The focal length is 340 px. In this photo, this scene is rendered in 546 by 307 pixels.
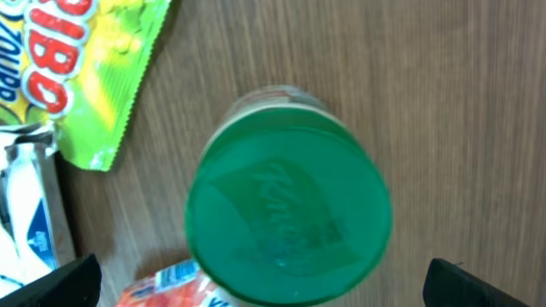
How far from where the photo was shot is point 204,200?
10.4 centimetres

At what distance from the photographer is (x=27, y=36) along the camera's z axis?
0.477 ft

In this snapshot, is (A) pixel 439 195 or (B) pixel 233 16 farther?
(A) pixel 439 195

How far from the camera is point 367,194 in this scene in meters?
0.107

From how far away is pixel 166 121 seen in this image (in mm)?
181

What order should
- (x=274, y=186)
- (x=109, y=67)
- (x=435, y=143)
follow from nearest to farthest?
(x=274, y=186), (x=109, y=67), (x=435, y=143)

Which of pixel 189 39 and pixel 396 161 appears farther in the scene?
pixel 396 161

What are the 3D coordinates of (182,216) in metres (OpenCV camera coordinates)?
(-0.054, 0.038, 0.200)

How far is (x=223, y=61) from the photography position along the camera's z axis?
6.79 inches

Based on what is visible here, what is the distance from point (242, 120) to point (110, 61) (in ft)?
0.276

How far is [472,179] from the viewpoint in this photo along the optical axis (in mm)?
201

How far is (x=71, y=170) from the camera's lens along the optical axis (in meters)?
0.188

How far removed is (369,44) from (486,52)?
6.1cm

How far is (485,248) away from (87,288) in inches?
8.87

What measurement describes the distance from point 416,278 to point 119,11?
230 millimetres

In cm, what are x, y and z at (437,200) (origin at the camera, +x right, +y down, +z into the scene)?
(9.8, 2.8, 20.4)

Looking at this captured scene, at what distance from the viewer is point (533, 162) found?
19.9cm

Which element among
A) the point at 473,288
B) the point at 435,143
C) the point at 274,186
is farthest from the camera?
the point at 435,143

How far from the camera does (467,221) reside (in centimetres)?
21.0

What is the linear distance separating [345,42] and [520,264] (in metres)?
0.185

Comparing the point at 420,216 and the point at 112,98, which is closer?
the point at 112,98

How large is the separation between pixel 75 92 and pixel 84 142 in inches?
1.02

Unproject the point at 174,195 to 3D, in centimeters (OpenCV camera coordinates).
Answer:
(-5.8, 2.4, 19.6)
